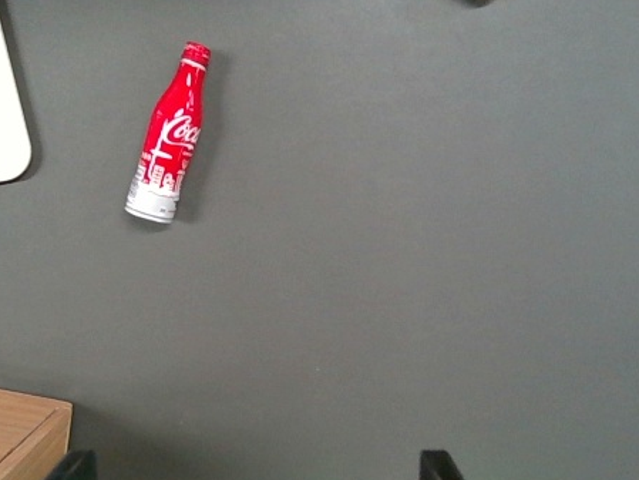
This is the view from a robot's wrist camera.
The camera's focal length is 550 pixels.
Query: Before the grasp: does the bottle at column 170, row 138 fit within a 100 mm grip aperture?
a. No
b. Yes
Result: b
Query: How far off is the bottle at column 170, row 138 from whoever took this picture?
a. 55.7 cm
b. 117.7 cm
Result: a
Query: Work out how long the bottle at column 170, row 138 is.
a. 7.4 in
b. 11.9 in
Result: a
